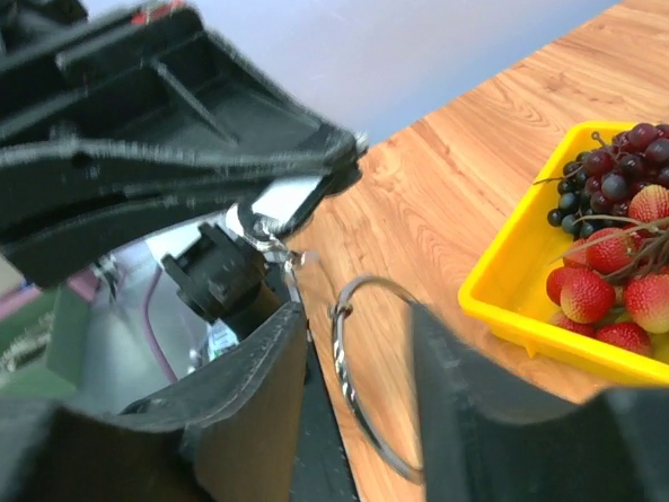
**I'm checking: pixel (425, 70) further than 10 inches from the camera? (Y/N)**
Y.

**For this image, is the camera closer to pixel (133, 199) or not, when compared with pixel (108, 311)? (Y/N)**
Y.

**am i right that pixel (241, 149) is further from camera than pixel (72, 292)
(Y/N)**
N.

